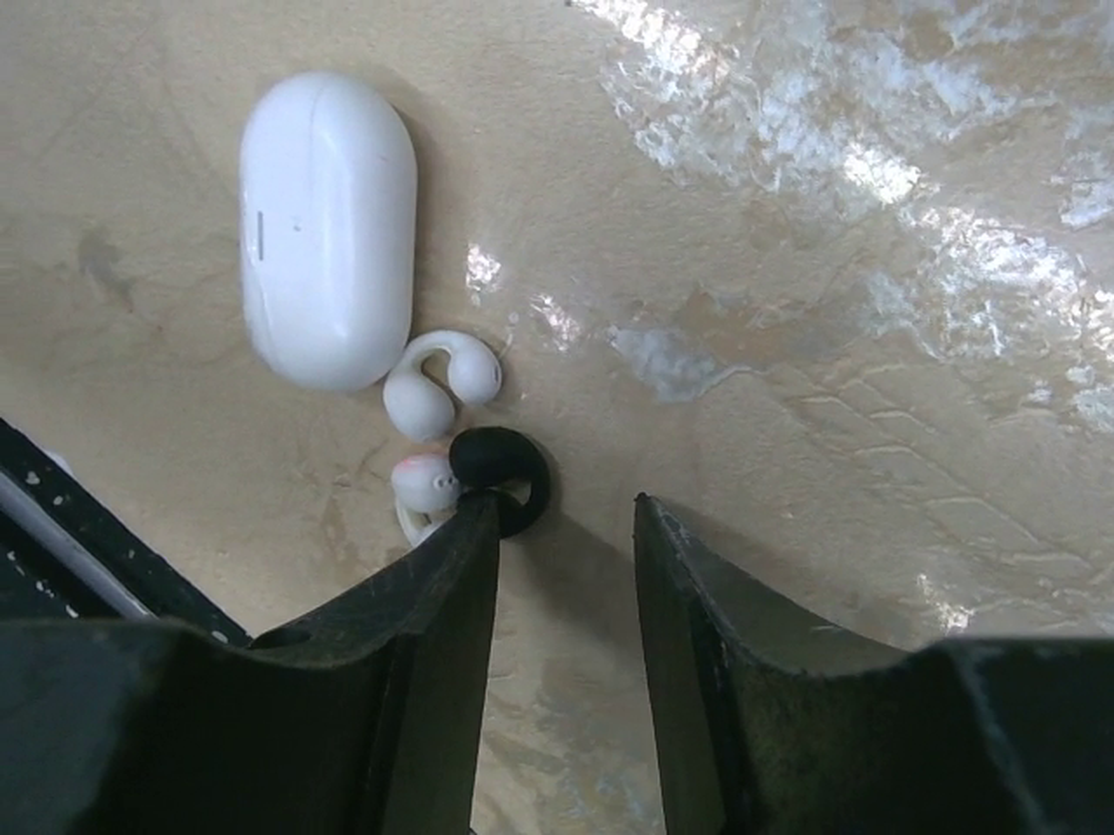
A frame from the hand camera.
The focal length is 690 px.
> would the smooth white case at <326, 152> be more than 17 millimetres across
Format: JSON
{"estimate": true}
> Tell me how far into the scene the curled black earbud at <489, 456> sits, measured from the camera. Report lengths in mm. Format: JSON
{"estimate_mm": 154}
> If you measured the smooth white case at <326, 152> with a tape, what would you get along its longest side (mm)? Format: JSON
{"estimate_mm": 63}
> Checking: how far is the curled black earbud at <489, 456> from the smooth white case at <326, 152> (mm)? Format: JSON
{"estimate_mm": 71}
